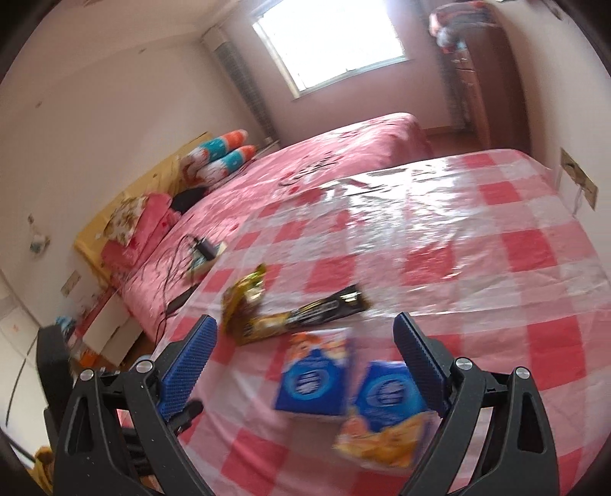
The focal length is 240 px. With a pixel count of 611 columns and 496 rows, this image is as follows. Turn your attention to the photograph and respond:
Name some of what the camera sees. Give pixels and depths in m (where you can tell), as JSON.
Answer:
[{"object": "bed", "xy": [325, 160]}, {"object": "long black-and-gold wrapper", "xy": [305, 314], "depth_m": 0.227}, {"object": "crumpled yellow snack bag", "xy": [244, 295], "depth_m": 0.251}]

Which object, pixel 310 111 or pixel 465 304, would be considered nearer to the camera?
pixel 465 304

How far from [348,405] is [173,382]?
0.119 meters

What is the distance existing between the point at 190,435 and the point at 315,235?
321 mm

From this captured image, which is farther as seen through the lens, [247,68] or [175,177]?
[247,68]

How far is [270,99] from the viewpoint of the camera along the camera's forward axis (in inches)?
100.80

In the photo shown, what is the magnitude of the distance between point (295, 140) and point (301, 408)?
3152mm

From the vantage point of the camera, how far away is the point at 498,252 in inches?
6.93

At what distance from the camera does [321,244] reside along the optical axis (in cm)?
33.4

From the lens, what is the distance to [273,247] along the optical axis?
15.58 inches

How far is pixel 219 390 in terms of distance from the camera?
20.9 cm

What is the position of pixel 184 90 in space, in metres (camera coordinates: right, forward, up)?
(-1.507, 2.068, 1.989)

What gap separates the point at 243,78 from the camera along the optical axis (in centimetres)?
232.3

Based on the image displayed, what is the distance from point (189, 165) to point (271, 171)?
110.5cm

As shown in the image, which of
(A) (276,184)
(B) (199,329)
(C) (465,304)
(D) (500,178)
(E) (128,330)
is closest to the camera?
(B) (199,329)

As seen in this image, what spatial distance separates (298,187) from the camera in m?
0.862

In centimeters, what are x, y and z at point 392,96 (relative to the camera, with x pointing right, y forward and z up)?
(88.9, 194.5, 163.1)

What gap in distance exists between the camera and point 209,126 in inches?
94.36
